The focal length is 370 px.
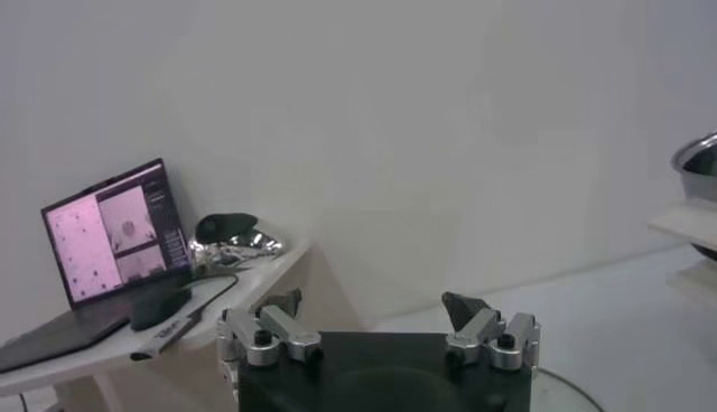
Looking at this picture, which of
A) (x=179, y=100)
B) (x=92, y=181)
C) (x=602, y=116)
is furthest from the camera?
(x=92, y=181)

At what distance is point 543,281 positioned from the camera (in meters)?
0.652

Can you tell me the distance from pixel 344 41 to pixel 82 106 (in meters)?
0.603

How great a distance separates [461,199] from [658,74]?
1.160ft

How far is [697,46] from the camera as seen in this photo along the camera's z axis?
54.7 centimetres

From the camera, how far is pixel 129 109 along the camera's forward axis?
775mm

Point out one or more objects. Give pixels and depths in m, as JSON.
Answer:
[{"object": "laptop", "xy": [106, 240], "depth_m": 0.822}]

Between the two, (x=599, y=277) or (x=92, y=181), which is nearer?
(x=599, y=277)

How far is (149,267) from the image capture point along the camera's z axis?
31.29 inches

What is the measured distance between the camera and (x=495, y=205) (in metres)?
0.656

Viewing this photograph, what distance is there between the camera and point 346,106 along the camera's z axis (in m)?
0.676

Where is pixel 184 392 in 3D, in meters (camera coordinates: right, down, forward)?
(-0.432, 0.452, 0.896)

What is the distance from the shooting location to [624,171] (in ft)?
1.972

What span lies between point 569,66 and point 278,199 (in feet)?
1.860

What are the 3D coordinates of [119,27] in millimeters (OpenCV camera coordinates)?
(-489, -366, 740)

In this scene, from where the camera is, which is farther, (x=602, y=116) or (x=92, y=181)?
(x=92, y=181)

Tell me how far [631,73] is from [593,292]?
1.142ft

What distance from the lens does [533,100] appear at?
0.608 meters
